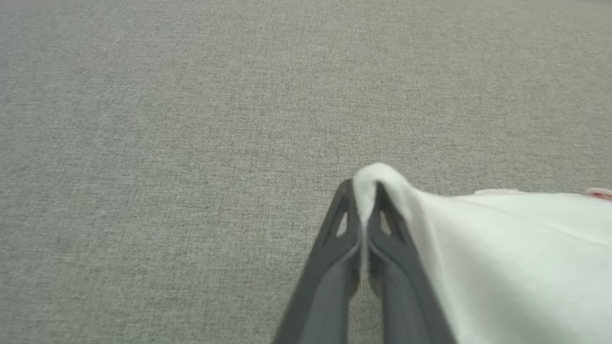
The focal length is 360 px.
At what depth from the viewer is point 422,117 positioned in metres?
0.206

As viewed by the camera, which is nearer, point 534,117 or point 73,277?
point 73,277

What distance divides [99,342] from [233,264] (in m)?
0.054

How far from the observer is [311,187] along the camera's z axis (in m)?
0.177

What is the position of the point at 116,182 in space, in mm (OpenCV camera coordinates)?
(-90, 5, 180)

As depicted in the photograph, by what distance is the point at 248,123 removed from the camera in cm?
20.3

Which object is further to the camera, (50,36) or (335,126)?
(50,36)

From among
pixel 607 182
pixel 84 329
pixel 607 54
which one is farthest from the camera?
pixel 607 54

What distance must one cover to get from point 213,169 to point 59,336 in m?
0.089

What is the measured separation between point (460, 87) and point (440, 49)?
0.147ft

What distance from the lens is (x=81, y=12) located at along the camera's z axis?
0.939ft

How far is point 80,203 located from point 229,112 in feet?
0.275

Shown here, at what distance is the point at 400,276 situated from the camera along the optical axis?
69 millimetres

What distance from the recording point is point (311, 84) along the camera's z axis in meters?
0.224

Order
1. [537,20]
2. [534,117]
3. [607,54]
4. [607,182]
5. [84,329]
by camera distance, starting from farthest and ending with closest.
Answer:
[537,20] > [607,54] > [534,117] > [607,182] > [84,329]

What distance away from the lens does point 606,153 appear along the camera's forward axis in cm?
18.7

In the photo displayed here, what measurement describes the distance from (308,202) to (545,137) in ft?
0.480

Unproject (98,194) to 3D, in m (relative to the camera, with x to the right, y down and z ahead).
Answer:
(-0.096, 0.010, 0.176)

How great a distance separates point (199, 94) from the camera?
0.218 meters

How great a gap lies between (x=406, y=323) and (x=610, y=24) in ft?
1.311

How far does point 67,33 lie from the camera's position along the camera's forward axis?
0.870 ft

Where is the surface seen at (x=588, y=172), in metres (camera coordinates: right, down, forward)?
(0.156, 0.001, 0.179)

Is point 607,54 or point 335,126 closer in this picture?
point 335,126
